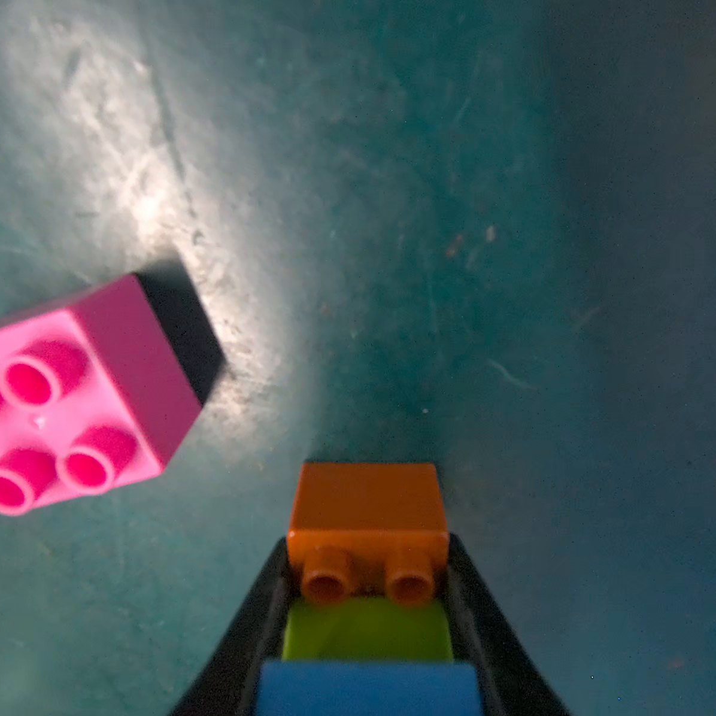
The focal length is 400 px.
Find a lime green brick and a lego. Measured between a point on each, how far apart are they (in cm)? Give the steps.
Lime green brick: at (365, 630), depth ≈ 7.3 cm
Lego: at (66, 400), depth ≈ 6.7 cm
Offset across the image ≈ 6.4 cm
Depth offset = 7.3 - 6.7 = 0.6 cm
Total distance = sqrt(offset across the image^2 + depth offset^2) = sqrt(6.4^2 + 0.6^2) = 6.4 cm
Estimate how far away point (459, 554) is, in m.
0.078
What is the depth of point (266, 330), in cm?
8.3
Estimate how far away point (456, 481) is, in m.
0.097
